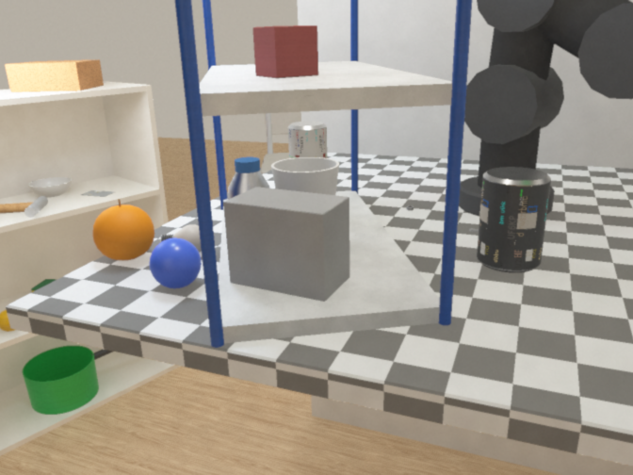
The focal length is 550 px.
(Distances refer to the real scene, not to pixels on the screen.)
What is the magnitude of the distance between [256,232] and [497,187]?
0.898 ft

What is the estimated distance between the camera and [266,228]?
0.55m

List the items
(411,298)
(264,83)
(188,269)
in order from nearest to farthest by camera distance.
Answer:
(264,83)
(411,298)
(188,269)

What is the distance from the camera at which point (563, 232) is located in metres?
0.77

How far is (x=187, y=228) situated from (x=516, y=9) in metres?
0.52

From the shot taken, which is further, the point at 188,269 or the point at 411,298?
the point at 188,269

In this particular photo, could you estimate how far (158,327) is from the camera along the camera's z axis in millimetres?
544

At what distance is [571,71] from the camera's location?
1.08 metres

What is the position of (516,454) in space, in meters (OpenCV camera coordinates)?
(0.507, 0.551, 1.403)

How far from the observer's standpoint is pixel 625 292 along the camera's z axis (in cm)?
58.9

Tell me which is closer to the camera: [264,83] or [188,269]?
[264,83]

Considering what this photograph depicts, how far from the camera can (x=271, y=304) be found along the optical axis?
1.787ft

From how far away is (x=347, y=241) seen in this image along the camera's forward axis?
1.898 ft

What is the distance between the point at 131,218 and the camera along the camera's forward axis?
0.68 meters

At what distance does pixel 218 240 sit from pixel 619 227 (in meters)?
0.56

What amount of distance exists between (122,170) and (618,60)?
1.50 meters

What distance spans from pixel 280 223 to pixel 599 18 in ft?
1.52

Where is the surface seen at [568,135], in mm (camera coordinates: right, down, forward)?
(507, -206, 1115)

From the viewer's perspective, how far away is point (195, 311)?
573mm

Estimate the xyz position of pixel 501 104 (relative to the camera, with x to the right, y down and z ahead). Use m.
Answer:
(0.260, -0.187, 0.778)

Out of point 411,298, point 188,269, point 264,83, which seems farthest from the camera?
point 188,269

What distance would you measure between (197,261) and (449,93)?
1.055ft

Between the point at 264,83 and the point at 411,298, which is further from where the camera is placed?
the point at 411,298
